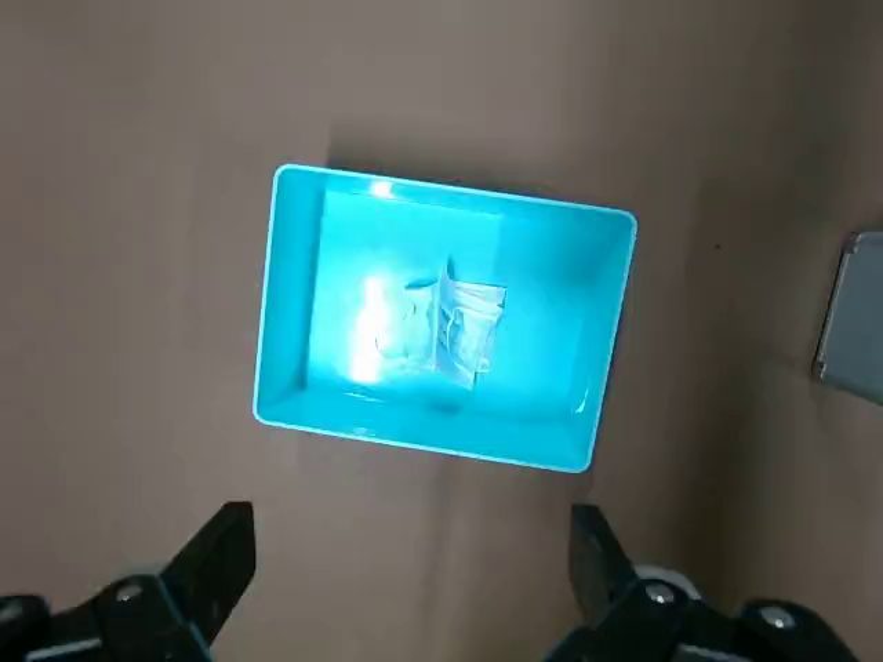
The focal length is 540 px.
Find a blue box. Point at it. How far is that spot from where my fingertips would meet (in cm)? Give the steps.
Where the fingertips would meet: pixel (415, 512), depth: about 15.6 cm
Blue box: pixel (429, 435), depth: about 52.8 cm
Forward = object depth - fingertip depth = 52.8 - 15.6 = 37.2 cm
Right of the fingertips: about -0.6 cm
Down from the fingertips: about 4.4 cm
Total distance = sqrt(forward^2 + right^2 + down^2) = sqrt(37.2^2 + (-0.6)^2 + 4.4^2) = 37.5 cm
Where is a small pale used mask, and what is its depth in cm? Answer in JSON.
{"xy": [447, 324], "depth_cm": 57.8}
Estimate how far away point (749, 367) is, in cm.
57.5
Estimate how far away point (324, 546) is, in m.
0.631
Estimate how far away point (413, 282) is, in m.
0.580
